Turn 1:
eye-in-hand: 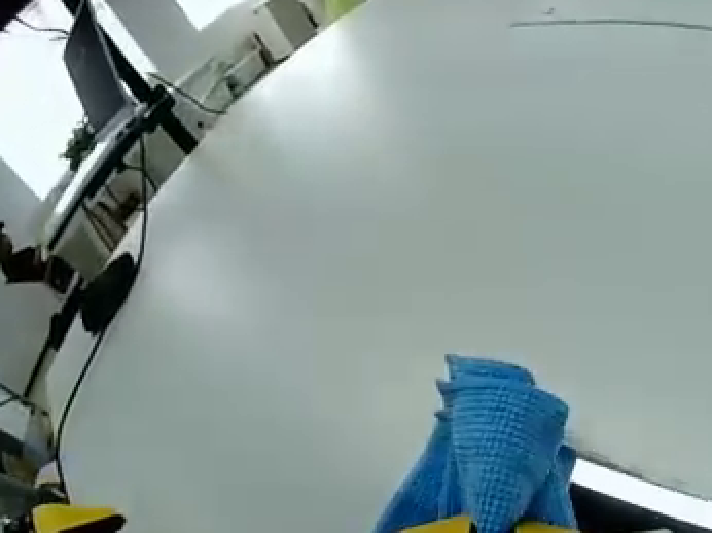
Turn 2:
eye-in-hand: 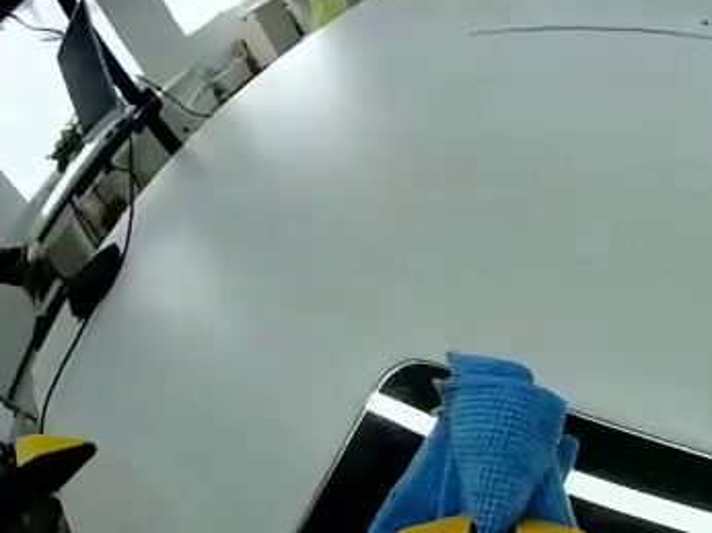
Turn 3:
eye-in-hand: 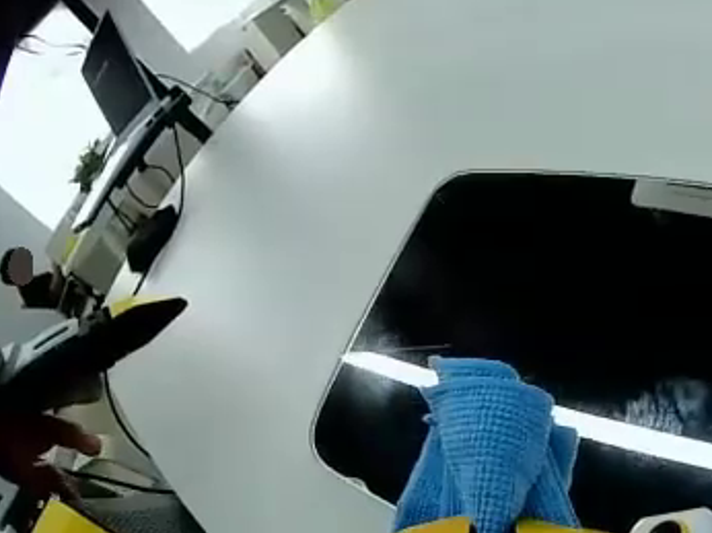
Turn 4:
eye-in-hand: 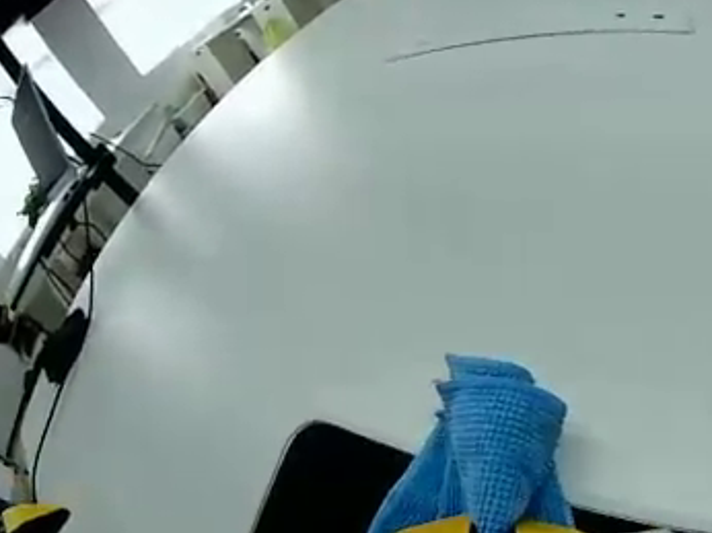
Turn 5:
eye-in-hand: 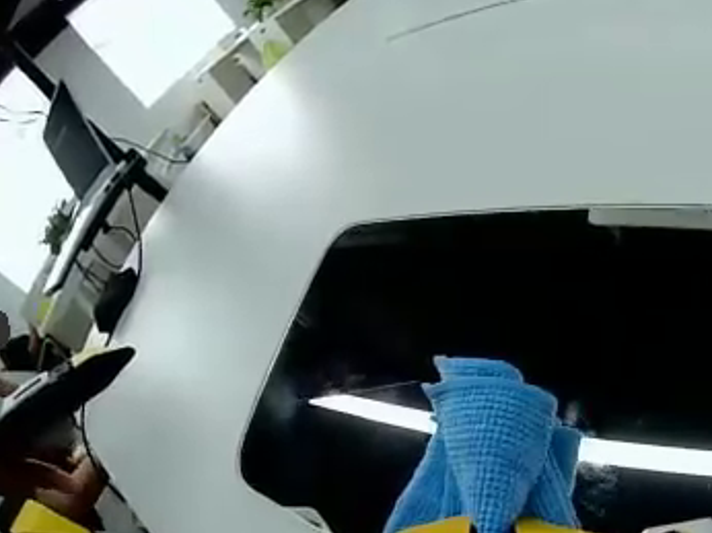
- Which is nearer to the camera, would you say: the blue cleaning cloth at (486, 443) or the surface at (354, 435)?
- the blue cleaning cloth at (486, 443)
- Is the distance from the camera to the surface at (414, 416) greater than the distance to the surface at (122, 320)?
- no
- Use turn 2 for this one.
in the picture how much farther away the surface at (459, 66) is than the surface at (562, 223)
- about 17.0 cm
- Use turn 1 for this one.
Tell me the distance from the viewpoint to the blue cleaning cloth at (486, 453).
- about 9.2 cm
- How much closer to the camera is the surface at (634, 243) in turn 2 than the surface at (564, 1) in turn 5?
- 17.9 cm
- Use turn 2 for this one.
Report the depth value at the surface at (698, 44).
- about 23.5 cm
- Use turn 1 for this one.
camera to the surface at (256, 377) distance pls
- about 22.5 cm
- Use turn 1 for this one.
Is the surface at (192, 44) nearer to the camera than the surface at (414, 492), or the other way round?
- the surface at (414, 492)
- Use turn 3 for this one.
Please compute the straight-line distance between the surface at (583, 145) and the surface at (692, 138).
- about 5.6 cm
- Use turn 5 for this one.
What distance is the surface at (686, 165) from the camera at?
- about 14.9 cm
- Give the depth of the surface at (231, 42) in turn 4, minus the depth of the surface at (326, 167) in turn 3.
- 359.7 cm
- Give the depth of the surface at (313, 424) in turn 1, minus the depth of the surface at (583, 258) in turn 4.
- 2.5 cm
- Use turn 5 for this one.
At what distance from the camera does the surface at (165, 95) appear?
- about 423.7 cm
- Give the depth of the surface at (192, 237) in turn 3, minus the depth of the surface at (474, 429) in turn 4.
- 36.5 cm
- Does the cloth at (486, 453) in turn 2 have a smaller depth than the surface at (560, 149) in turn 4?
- yes
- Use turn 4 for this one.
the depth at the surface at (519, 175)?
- about 20.9 cm
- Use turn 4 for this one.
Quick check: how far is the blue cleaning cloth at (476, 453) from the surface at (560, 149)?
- about 17.6 cm
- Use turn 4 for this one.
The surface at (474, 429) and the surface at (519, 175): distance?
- about 15.3 cm
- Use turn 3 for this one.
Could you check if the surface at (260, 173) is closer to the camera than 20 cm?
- no
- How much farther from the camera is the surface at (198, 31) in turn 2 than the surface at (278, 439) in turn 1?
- 373.4 cm
